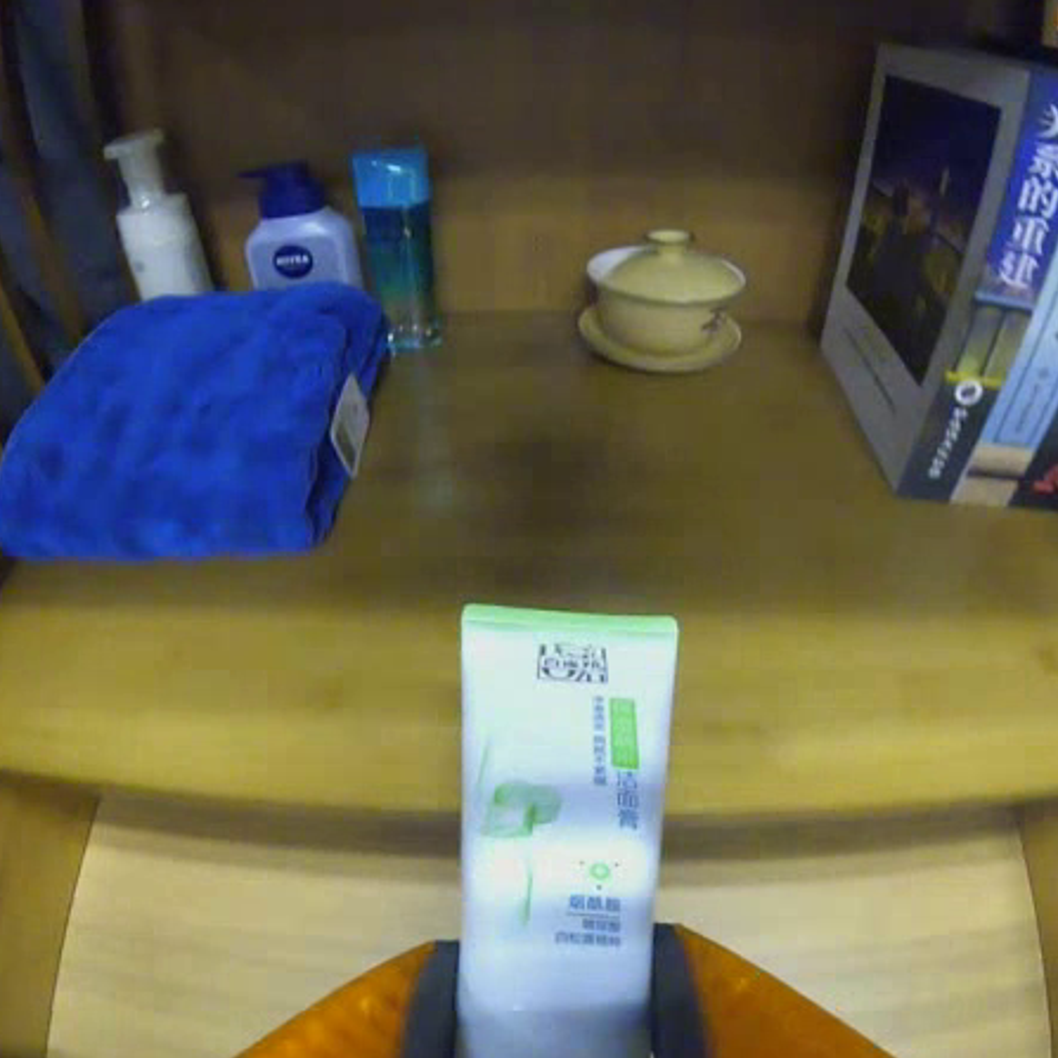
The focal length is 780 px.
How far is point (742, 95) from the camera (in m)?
0.336
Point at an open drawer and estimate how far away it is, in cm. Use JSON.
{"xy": [202, 945], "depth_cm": 34.0}
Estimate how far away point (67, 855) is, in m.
0.349
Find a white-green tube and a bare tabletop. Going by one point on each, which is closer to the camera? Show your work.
White-green tube: at (569, 827), depth ≈ 13.0 cm
Bare tabletop: at (817, 543), depth ≈ 34.2 cm
Comparison: 13.0 < 34.2
Closer: white-green tube
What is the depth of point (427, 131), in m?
0.365
